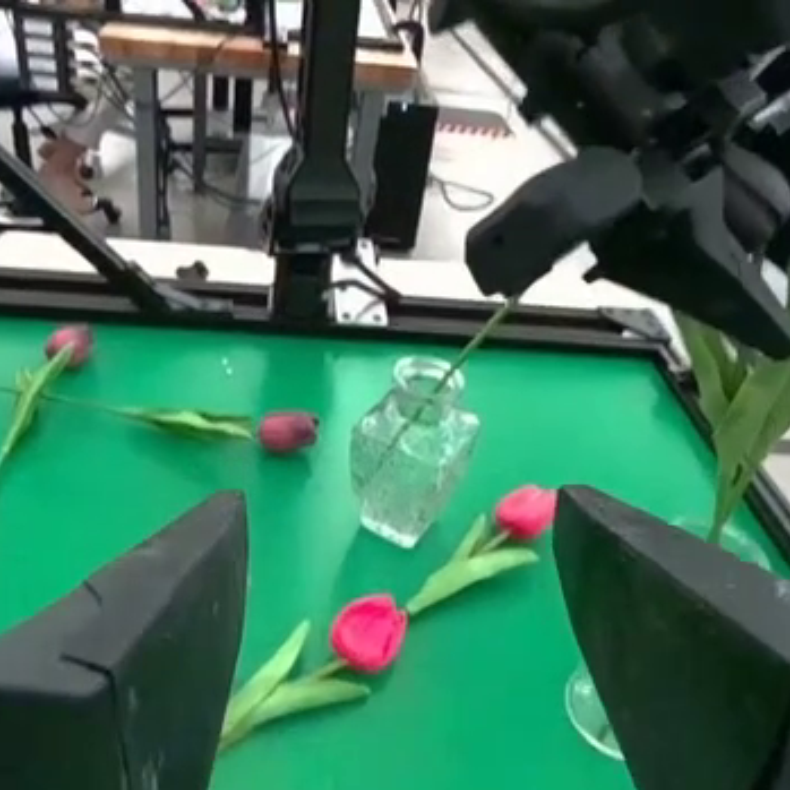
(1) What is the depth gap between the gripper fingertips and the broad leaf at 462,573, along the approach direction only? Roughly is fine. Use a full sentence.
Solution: The gripper's remaining advance to be level with the broad leaf at 462,573 is 317 mm.
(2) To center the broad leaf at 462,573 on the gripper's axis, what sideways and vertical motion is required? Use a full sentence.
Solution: Aligning the claw with the broad leaf at 462,573 in the gripper frame takes 83 mm right and 220 mm down.
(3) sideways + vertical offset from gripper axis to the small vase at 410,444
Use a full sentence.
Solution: The in-plane displacement from the gripper axis to the small vase at 410,444 amounts to 46 mm right and 133 mm down.
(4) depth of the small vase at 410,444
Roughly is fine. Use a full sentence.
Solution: The small vase at 410,444 lies at roughly 464 mm from the camera.
